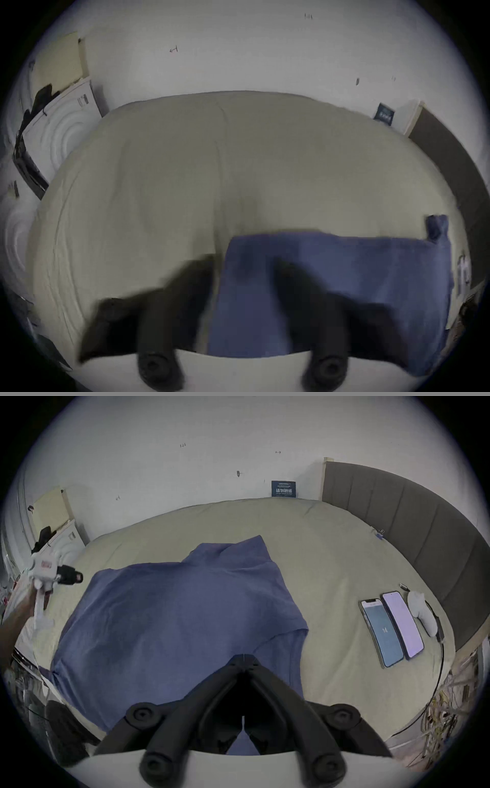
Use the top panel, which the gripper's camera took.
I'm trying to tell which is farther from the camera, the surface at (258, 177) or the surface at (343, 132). the surface at (343, 132)
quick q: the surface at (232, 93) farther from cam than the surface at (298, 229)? yes
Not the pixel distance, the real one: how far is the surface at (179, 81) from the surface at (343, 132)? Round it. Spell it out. seventy-nine centimetres
